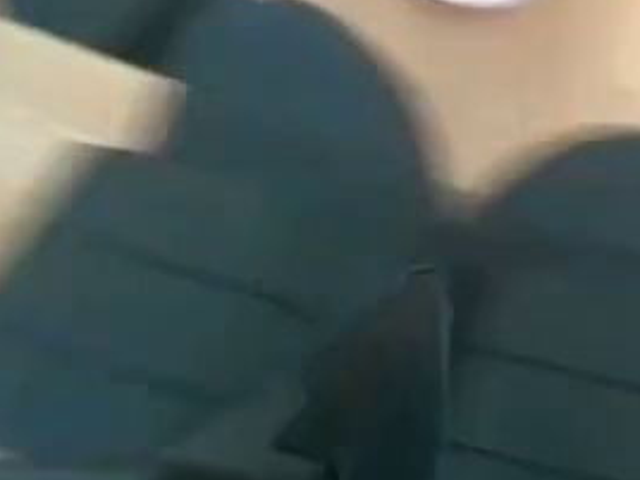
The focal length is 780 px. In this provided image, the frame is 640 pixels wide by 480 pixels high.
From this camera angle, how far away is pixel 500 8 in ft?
1.297

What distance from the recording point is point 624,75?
37.7 centimetres

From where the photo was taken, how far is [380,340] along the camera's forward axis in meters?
0.083

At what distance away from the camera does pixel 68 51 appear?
0.892 ft

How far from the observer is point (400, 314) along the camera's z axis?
9.0 centimetres

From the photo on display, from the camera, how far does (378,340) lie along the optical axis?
0.273 ft

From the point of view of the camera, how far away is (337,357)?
81 mm

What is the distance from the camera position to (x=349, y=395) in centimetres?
7.2

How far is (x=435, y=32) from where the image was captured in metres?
0.399
